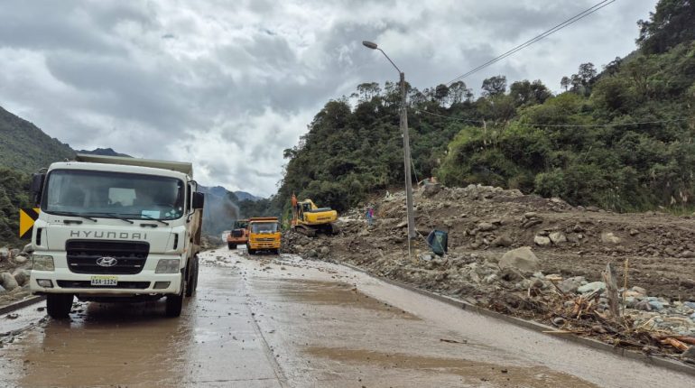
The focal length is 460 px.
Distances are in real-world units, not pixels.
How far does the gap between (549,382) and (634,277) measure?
9061 millimetres

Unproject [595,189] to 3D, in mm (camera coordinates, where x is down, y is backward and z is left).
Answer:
(-310, -34750, -18910)

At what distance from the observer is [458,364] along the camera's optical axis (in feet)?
20.5

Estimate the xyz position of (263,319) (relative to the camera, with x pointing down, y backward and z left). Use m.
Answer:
(2.43, -8.80, 1.63)

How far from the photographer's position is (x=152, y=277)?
7441 mm

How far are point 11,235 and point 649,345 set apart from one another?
134 ft

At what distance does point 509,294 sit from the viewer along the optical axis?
10.9m

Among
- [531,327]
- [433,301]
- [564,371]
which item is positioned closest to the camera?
[564,371]

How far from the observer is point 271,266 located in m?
22.5

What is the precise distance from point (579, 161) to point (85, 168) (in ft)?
121

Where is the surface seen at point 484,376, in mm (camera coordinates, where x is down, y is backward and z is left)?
(2277, -5672, -1703)

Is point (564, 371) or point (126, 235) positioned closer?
point (564, 371)

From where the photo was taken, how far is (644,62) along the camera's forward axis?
5391cm

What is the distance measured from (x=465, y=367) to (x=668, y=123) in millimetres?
43537

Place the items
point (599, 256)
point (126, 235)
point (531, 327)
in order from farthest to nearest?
1. point (599, 256)
2. point (531, 327)
3. point (126, 235)

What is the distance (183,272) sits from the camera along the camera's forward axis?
8320mm

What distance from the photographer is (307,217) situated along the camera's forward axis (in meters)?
34.7

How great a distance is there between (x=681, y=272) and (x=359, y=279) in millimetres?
10448

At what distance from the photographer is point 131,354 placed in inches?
239

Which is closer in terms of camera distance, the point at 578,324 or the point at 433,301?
the point at 578,324

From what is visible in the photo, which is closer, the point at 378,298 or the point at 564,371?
the point at 564,371

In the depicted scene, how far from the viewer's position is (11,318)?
8375 mm

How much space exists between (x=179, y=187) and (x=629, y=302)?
9806 mm
